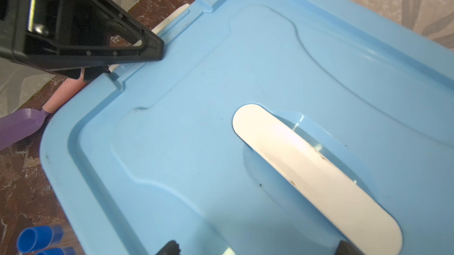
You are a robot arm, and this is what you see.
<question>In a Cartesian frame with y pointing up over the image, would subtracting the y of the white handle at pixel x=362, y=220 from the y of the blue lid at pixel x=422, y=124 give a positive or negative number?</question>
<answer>positive</answer>
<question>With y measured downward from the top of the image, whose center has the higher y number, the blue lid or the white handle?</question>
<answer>the white handle</answer>
